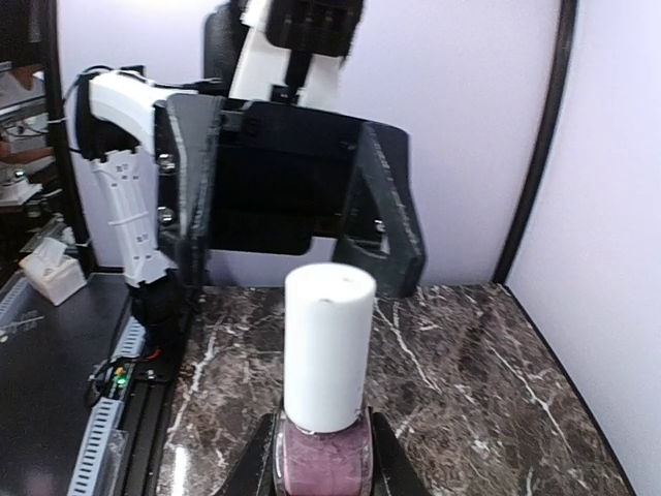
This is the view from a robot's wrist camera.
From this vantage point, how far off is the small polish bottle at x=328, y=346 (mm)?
59 mm

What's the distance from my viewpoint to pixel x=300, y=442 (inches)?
2.7 in

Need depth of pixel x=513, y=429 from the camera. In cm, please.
46.0 cm

